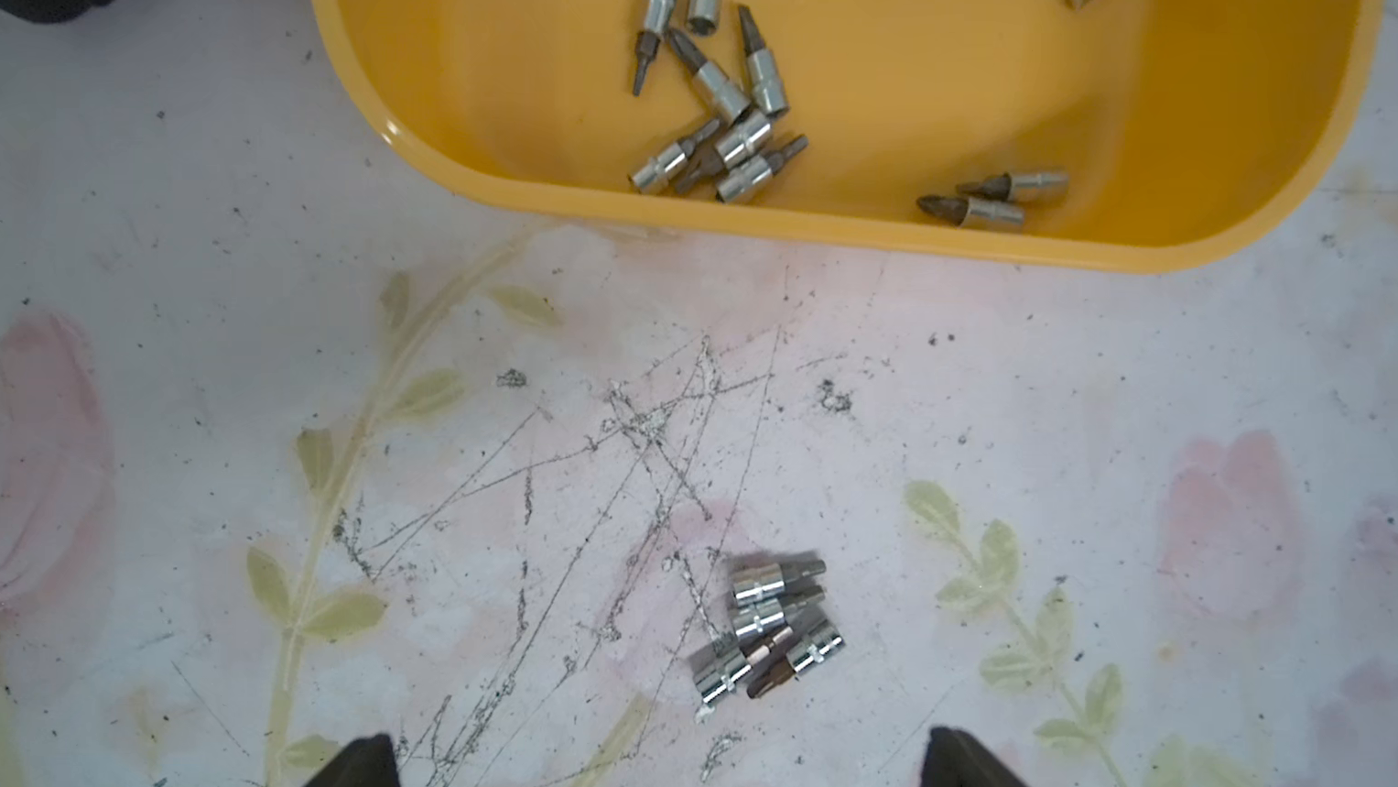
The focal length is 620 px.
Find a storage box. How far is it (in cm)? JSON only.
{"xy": [934, 58], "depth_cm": 20.0}
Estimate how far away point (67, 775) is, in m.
0.217
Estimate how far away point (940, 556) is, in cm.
22.1
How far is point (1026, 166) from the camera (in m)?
0.205
